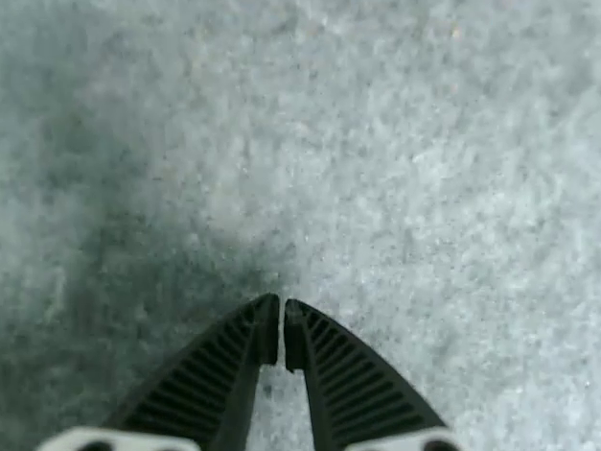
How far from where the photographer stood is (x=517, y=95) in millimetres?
138

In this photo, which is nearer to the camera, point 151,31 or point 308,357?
point 308,357

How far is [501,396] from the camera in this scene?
0.407 feet

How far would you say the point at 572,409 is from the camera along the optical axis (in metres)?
0.12

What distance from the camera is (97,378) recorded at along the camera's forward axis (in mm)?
126

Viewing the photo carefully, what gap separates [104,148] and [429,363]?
0.12 meters

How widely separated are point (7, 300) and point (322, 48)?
124 millimetres

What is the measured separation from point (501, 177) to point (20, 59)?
0.520ft

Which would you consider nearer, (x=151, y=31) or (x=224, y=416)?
(x=224, y=416)

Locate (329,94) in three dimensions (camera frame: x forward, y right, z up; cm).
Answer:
(13.9, 0.9, 4.2)

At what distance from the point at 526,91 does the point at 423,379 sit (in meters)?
0.10

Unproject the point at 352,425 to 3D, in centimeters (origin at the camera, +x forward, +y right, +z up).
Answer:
(8.2, 1.0, -3.8)

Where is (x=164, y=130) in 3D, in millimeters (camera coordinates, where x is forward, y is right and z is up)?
(138, -43, 30)

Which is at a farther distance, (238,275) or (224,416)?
(238,275)

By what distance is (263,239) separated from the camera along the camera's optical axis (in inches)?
5.20

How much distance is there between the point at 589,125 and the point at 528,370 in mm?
80

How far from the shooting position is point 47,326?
0.13 metres

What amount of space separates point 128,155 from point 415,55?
0.319ft

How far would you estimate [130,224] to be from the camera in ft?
0.44

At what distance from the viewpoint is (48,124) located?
0.454ft

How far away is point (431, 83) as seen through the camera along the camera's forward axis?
13.9cm
